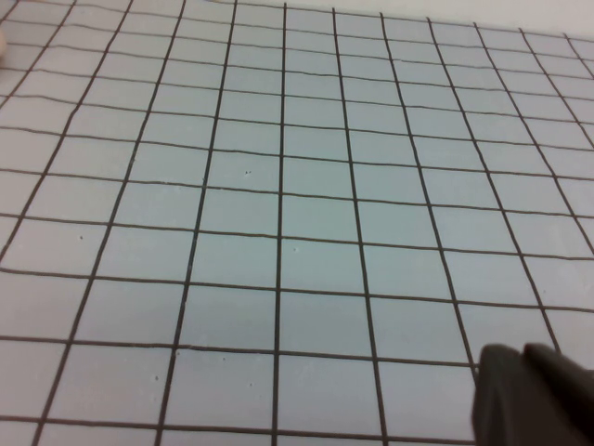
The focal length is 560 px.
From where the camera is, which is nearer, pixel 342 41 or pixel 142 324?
pixel 142 324

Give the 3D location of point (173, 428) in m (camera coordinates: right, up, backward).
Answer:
(-0.064, -0.101, -0.295)

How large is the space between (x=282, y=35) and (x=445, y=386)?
442mm

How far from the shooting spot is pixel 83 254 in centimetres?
37.4

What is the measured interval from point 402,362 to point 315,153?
211 millimetres

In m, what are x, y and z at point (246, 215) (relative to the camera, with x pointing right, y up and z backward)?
(-0.036, 0.015, -0.419)

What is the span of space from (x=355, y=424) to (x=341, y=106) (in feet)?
1.077

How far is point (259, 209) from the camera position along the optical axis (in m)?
0.425

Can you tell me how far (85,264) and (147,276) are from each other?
4.1 cm

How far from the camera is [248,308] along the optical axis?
0.355 meters

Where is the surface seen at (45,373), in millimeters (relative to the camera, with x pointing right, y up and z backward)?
(-137, -75, -310)

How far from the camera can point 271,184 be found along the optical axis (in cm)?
44.8

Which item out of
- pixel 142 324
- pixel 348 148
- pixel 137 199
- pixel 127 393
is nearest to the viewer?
pixel 127 393

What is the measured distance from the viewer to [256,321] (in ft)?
1.148

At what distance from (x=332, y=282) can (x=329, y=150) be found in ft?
0.502

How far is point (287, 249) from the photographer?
0.398m

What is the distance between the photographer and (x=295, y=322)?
353 millimetres

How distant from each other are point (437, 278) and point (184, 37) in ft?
1.260

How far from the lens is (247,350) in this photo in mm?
334

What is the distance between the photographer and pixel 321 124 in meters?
0.520

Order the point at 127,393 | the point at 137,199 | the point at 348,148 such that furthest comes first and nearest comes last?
the point at 348,148 → the point at 137,199 → the point at 127,393

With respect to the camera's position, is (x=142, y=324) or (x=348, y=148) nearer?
(x=142, y=324)

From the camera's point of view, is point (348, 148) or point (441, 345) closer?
point (441, 345)
